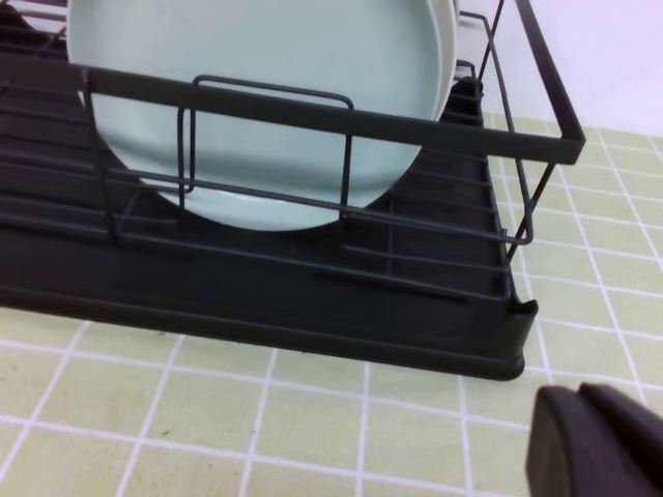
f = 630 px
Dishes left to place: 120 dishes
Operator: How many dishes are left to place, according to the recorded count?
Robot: There are 120 dishes left to place.
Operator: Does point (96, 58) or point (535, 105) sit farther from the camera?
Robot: Point (535, 105)
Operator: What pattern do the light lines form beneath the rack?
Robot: A grid pattern
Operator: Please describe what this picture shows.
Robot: The picture shows a black rack holding white dishware on a tiled surface, with part of a dark object visible in the lower right corner.
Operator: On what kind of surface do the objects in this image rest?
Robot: They rest on a pale yellow-green tiled surface.
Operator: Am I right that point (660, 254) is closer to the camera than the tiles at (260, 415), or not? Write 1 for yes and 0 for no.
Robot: 0
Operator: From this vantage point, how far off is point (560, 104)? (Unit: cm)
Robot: 30.0 cm
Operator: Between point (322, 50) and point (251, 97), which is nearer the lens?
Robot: Point (251, 97)
